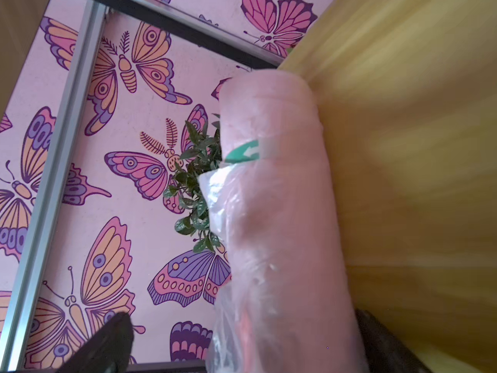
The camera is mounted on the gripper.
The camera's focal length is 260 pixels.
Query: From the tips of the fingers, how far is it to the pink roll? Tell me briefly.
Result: The straight-line distance between the gripper tips and the pink roll is 2.3cm.
